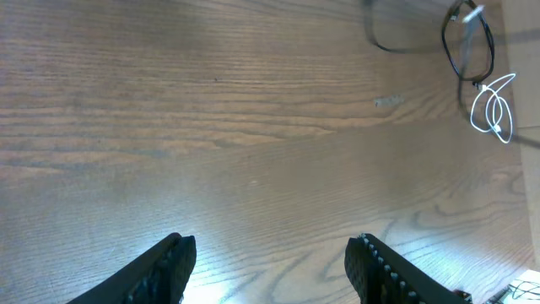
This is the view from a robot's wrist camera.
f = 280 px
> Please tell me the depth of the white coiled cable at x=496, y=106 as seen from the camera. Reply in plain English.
The depth is 708 mm.
